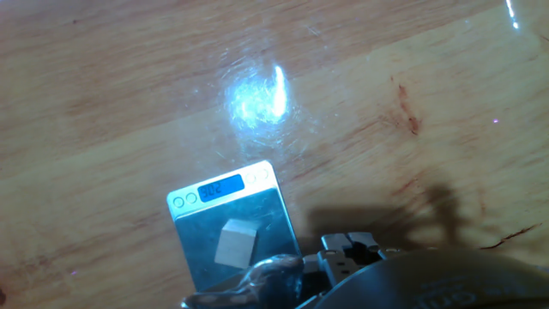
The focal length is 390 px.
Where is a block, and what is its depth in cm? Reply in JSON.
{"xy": [238, 232], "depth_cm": 36.3}
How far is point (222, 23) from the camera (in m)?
0.38
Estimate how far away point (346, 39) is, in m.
0.38
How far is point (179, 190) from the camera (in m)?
0.37
